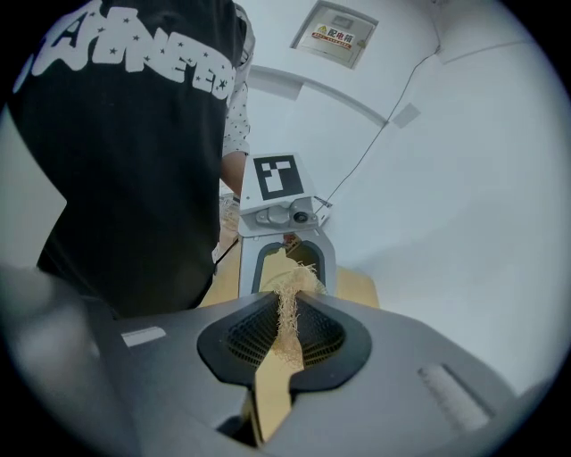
**Question:** Estimate the distance from the camera to the surface at x=374, y=306.
A. 0.235 m B. 0.846 m C. 0.446 m
**Answer:** C. 0.446 m

**Question:** What's the depth to the surface at x=371, y=142?
A. 0.114 m B. 0.225 m C. 0.871 m D. 0.442 m
**Answer:** C. 0.871 m

**Question:** Quick one: the surface at x=290, y=313 or the surface at x=252, y=239, which is farther out from the camera?
A. the surface at x=290, y=313 B. the surface at x=252, y=239
**Answer:** B. the surface at x=252, y=239

